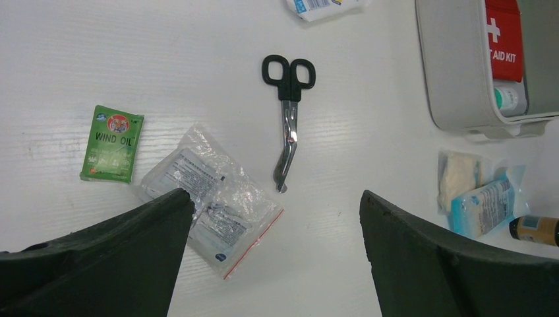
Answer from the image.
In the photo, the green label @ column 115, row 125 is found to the left of the gripper.
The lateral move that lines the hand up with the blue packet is 31 cm to the right.
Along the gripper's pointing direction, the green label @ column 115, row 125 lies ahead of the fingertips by 8 cm.
